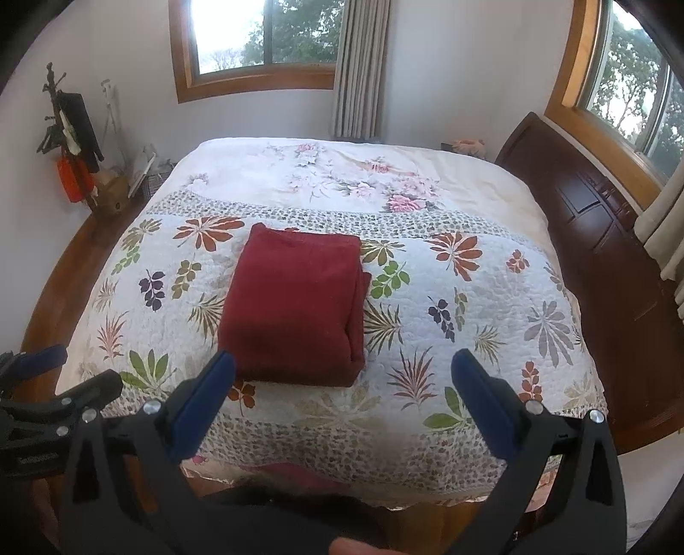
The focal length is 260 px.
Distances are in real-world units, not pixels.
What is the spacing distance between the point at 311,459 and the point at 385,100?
2174 mm

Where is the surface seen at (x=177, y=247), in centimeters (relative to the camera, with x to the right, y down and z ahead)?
(-39.8, -8.1, 52.9)

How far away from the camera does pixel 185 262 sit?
0.51 metres

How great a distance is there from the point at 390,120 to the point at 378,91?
31.9 centimetres

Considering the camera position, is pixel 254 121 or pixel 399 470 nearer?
pixel 399 470

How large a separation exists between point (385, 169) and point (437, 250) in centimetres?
75.0

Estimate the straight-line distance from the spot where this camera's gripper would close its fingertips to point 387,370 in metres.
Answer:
0.32

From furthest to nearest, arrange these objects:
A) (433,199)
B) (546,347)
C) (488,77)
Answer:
(488,77) → (433,199) → (546,347)

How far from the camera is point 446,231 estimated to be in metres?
0.67

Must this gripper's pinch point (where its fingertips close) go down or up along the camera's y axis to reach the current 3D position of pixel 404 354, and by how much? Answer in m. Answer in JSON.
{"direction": "down", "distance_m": 0.091}

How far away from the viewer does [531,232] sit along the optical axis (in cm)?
90.8

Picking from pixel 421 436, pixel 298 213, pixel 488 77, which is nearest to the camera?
pixel 421 436

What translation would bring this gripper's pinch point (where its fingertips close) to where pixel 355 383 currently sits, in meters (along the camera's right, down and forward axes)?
(0.018, 0.128, 0.271)

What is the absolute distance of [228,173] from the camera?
45.32 inches

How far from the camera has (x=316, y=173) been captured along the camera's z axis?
3.781 feet

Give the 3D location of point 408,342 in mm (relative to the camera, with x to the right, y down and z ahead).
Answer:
(114, 109, 447)

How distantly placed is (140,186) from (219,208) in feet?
6.88

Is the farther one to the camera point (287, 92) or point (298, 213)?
point (287, 92)

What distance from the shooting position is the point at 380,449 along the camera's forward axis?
37.6 cm

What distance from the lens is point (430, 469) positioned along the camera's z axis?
1.269 ft

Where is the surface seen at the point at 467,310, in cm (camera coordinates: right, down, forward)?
(28.1, 6.7, 54.5)

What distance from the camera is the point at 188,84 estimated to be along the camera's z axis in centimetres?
146.6

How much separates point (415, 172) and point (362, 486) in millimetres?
1255

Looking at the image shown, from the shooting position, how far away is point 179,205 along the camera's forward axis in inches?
26.41

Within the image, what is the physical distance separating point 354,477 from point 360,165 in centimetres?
125.9

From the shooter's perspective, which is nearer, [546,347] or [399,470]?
[399,470]

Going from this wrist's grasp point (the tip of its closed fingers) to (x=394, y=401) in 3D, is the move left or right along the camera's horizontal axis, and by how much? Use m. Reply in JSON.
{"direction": "right", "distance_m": 0.082}
